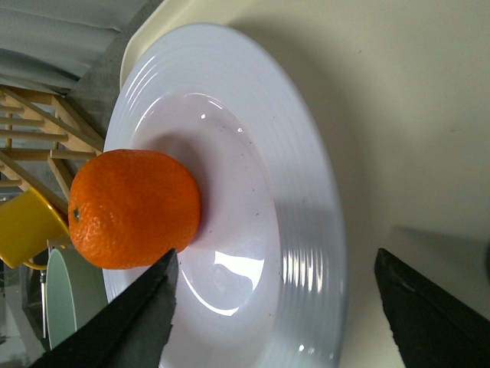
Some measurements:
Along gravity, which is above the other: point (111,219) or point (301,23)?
It's point (111,219).
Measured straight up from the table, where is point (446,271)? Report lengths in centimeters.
Its height is 0.0 cm.
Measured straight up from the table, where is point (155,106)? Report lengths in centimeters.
Its height is 1.8 cm.
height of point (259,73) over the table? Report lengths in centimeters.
Its height is 2.5 cm.
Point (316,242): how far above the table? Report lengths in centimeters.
Its height is 2.0 cm.
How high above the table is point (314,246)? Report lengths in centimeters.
It's 2.0 cm up.
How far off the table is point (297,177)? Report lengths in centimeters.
It's 2.2 cm up.
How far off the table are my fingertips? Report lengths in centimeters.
The drop is 3.3 cm.
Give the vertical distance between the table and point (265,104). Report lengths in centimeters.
Its height is 2.4 cm.
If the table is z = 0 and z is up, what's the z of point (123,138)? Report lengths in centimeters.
Its height is 2.3 cm.
